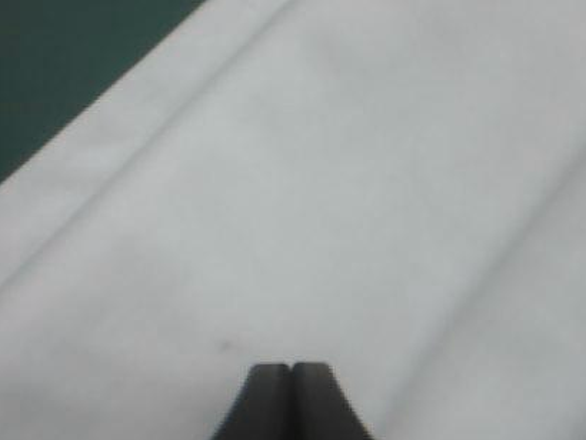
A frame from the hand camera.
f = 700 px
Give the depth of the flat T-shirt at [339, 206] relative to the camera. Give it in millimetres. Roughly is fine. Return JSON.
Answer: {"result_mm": 157}
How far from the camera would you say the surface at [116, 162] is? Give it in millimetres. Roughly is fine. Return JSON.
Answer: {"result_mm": 151}
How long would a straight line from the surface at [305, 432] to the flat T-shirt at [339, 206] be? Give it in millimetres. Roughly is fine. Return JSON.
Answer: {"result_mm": 73}
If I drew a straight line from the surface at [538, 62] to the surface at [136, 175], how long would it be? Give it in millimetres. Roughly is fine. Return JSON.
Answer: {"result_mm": 99}
